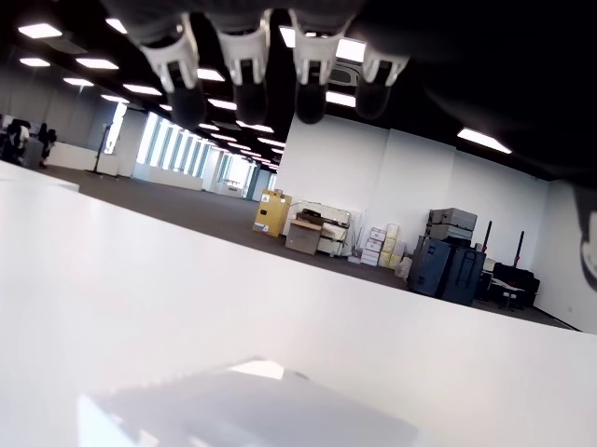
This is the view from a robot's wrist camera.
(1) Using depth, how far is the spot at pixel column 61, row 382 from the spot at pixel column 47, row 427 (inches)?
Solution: 1.1
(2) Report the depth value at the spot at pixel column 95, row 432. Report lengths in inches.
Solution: 3.4
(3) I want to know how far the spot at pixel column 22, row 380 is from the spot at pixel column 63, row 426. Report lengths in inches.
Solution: 1.1
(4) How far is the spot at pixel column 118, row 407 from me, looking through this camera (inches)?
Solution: 4.1
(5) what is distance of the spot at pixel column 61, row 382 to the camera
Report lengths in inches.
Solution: 4.0
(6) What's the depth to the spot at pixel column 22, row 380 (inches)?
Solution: 3.6
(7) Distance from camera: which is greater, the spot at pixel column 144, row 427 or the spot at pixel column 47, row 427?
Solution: spot at pixel column 144, row 427
